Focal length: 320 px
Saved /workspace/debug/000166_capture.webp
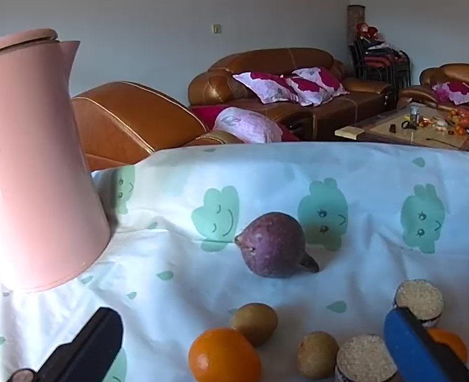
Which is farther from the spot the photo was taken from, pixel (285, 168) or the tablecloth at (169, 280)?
pixel (285, 168)
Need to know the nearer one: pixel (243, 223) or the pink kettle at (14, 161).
pink kettle at (14, 161)
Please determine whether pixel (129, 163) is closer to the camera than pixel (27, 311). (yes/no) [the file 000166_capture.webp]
No.
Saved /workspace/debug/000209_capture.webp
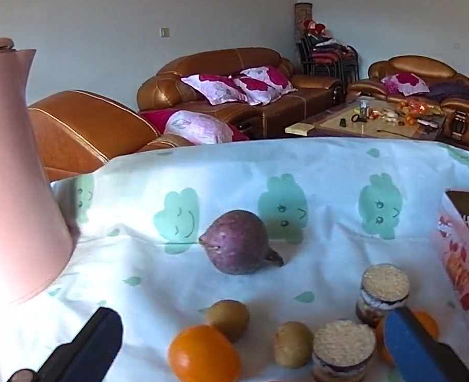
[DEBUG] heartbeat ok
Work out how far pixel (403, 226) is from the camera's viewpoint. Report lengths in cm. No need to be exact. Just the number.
26
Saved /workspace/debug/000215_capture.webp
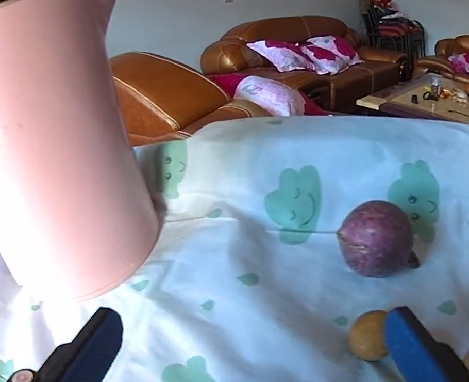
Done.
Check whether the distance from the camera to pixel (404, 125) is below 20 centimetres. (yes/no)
No.
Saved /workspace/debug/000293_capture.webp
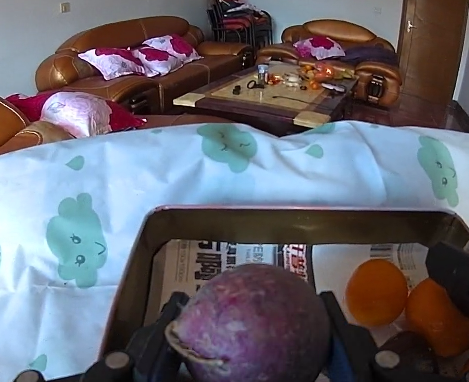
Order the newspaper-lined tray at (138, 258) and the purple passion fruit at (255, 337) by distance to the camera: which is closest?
purple passion fruit
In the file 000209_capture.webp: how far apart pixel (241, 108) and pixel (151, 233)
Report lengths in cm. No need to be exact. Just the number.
196
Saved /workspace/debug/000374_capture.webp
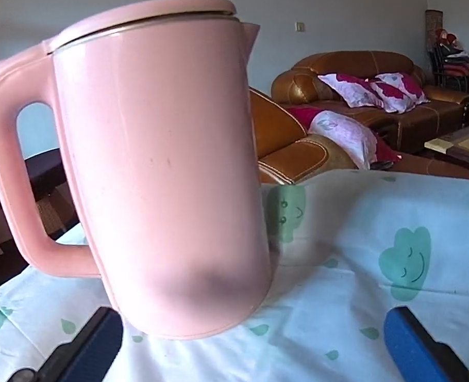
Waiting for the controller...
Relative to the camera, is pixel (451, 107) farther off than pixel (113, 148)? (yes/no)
Yes.
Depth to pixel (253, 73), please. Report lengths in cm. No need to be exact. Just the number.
241
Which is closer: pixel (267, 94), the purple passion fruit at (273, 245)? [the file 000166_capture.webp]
purple passion fruit at (273, 245)
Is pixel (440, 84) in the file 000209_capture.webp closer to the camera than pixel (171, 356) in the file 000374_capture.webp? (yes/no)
No.
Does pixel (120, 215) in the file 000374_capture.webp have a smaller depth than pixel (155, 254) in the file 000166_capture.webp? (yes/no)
Yes.
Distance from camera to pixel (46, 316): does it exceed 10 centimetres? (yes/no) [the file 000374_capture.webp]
Yes.
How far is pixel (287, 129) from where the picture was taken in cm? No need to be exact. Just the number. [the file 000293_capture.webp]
137
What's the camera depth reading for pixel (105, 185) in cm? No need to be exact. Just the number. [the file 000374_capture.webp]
17
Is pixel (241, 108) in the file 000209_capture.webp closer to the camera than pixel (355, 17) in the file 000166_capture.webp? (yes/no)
Yes.
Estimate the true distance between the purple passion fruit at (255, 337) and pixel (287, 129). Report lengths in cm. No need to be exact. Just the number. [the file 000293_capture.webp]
135
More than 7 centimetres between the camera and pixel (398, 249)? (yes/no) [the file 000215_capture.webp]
Yes.
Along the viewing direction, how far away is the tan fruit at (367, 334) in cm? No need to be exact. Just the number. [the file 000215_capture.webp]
13
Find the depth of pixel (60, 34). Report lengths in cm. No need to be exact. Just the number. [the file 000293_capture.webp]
212
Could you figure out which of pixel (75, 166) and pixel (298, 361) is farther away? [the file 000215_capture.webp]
pixel (75, 166)
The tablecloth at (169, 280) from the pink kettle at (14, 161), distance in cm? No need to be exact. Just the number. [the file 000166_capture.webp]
15
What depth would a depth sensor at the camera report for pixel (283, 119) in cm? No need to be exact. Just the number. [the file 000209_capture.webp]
249
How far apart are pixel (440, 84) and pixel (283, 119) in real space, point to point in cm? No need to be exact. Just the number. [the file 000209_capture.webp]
206
